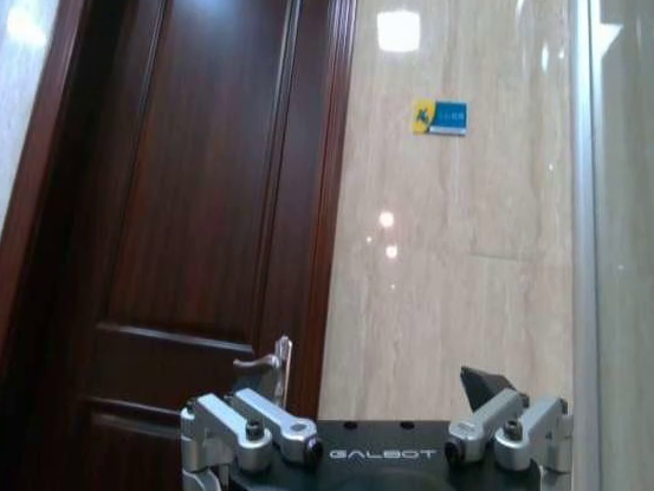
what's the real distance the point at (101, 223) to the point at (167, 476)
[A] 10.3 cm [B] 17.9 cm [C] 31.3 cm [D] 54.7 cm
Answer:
D
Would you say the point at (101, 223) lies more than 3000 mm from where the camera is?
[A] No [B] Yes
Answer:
A
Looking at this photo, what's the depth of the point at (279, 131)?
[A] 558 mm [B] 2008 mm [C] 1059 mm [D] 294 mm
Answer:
C
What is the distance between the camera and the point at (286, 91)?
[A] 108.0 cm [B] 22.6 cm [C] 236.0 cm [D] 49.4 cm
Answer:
A
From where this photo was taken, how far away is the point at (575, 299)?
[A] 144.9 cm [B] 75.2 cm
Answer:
B
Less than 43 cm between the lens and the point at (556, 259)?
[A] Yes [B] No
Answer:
B
